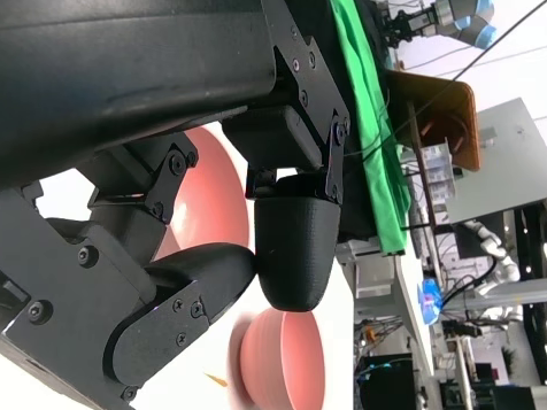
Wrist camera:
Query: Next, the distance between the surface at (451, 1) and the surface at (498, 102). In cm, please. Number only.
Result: 92.4
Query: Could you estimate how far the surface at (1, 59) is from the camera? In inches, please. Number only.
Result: 2.1
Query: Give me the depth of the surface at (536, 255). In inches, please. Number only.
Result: 196.2
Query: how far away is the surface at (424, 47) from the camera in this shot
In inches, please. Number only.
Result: 70.1
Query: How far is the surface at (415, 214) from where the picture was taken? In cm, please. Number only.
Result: 130.8
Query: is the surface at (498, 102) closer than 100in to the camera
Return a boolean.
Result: true
